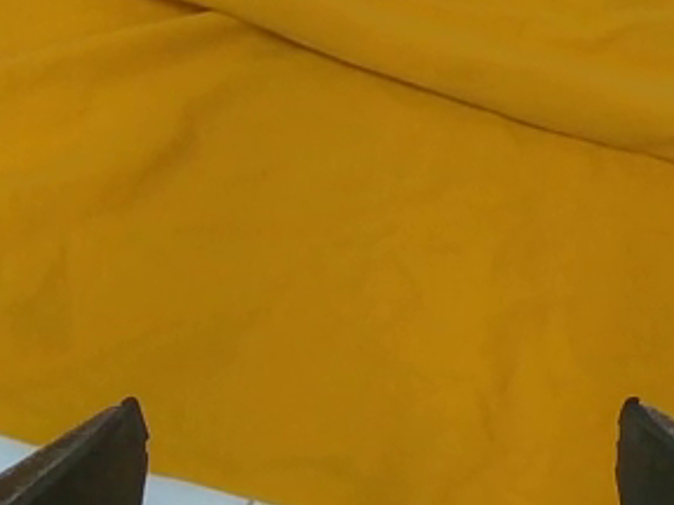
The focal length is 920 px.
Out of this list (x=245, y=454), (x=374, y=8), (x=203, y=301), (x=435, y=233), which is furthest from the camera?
(x=374, y=8)

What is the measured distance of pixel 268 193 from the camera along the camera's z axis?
0.367 metres

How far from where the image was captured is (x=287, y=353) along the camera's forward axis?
33.8cm

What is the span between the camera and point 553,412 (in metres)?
0.339

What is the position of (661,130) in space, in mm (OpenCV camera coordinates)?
(138, -52, 385)

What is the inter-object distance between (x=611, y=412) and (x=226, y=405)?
14.5 centimetres

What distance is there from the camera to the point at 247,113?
1.250 ft

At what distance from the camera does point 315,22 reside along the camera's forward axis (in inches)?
15.27

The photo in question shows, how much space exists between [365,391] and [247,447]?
4.7cm

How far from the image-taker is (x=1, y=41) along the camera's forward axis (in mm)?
383

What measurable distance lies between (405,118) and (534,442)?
145 millimetres

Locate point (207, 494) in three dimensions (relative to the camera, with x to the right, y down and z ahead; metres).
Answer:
(-0.044, 0.083, 0.315)

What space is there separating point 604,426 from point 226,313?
0.487 feet

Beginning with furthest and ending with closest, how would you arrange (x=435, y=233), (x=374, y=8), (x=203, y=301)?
(x=374, y=8)
(x=435, y=233)
(x=203, y=301)

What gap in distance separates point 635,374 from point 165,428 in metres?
0.179

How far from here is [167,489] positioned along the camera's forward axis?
1.031 ft

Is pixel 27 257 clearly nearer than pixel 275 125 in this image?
Yes

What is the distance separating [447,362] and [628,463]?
20.3 centimetres

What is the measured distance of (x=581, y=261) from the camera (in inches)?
14.56

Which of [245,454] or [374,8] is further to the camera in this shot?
[374,8]

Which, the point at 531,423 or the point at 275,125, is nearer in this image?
the point at 531,423

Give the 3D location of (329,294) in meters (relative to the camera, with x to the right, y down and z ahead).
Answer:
(-0.002, 0.016, 0.351)

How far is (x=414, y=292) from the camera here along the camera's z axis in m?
0.355
